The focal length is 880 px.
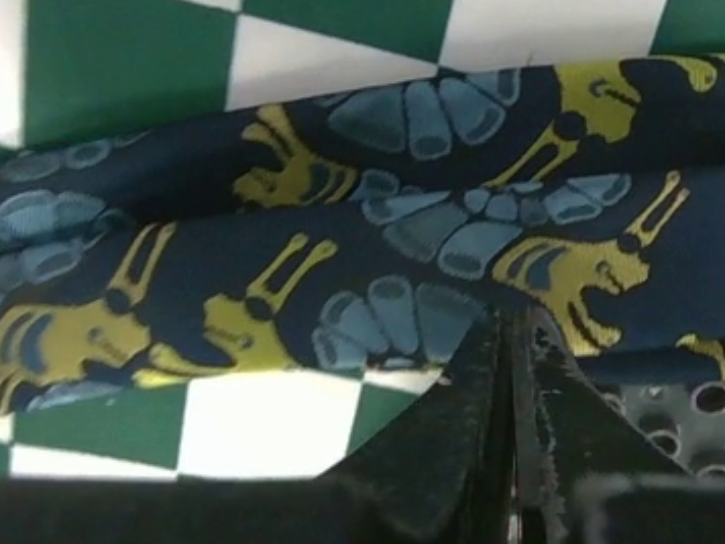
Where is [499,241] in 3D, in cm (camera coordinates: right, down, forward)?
(2.4, -0.5, 15.2)

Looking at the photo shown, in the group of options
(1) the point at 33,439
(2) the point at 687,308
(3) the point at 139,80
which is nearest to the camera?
(2) the point at 687,308

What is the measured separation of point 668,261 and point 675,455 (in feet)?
0.18

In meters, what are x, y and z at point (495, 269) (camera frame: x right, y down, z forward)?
(0.024, 0.000, 0.154)

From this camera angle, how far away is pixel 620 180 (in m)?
0.15

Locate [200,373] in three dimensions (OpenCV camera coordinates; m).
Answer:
(-0.031, 0.020, 0.182)

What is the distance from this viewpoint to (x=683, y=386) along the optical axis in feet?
0.56

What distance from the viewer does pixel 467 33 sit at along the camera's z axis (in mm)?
158

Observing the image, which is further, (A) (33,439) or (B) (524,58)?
(A) (33,439)

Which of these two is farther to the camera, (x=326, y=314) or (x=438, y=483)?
(x=326, y=314)

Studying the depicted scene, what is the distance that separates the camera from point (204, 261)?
0.558 feet

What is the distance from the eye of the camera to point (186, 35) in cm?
16.7

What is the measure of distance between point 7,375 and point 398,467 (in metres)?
0.13

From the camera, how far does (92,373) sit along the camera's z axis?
18.6 centimetres

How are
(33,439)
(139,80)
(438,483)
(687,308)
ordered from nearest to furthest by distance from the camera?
(438,483)
(687,308)
(139,80)
(33,439)

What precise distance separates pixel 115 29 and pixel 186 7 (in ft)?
0.05

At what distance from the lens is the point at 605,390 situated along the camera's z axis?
173 mm

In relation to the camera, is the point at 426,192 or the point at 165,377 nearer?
the point at 426,192

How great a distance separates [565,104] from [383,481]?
9.4 centimetres

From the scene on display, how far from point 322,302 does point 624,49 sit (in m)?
0.07

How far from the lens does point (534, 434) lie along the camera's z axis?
0.09 m

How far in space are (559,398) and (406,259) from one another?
0.202 ft

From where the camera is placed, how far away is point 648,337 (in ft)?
0.51
